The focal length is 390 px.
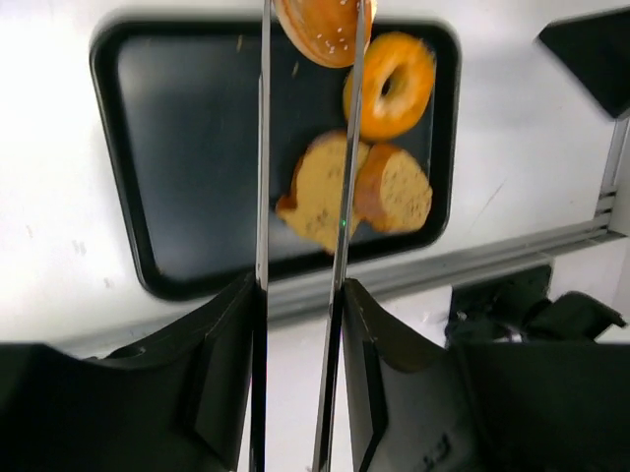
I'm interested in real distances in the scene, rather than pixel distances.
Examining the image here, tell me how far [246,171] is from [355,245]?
14.9 cm

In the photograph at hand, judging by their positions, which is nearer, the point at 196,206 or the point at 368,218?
the point at 196,206

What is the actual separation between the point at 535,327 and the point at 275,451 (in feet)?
1.187

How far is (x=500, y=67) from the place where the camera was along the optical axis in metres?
0.445

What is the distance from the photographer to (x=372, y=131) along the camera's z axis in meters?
0.370

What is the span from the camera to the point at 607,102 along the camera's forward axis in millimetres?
220

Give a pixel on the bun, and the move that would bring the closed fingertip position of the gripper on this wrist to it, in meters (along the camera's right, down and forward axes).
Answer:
[321, 29], offset (0.009, -0.122, 0.043)

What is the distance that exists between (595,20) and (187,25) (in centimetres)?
27.7

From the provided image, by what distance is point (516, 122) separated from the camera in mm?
482

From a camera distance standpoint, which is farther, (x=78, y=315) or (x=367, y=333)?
(x=78, y=315)

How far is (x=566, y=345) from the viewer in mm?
34

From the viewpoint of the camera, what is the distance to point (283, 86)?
35.3cm

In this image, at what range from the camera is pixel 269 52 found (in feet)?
1.087

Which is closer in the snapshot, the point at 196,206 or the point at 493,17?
the point at 196,206

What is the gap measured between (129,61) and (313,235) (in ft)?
0.710

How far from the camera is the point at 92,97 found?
297mm

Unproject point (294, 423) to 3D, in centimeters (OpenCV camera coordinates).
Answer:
(-2.6, 23.4, 49.1)

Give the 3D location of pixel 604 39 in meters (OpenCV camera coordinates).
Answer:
(0.167, -0.115, 0.220)
